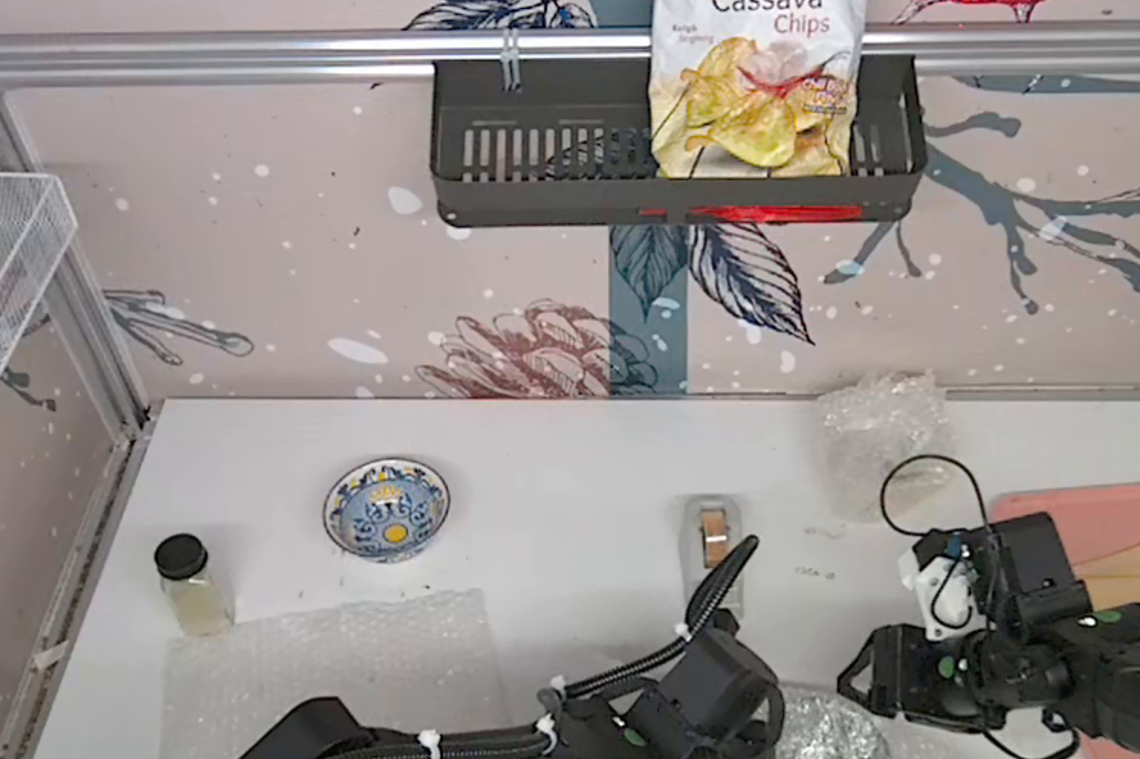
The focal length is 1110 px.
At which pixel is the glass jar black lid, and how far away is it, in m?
(200, 610), 1.021 m
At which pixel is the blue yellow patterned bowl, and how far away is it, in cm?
(381, 509), 111.9 cm
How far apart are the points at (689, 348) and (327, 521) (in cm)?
43.6
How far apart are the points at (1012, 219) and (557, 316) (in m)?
0.476
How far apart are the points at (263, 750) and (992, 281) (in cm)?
92.8
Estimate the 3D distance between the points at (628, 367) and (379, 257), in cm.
29.9
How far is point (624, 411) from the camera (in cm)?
124.7
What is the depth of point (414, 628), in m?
1.041
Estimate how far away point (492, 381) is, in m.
1.262
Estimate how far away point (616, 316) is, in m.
1.210
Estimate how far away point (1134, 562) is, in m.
1.075
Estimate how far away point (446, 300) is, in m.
1.179
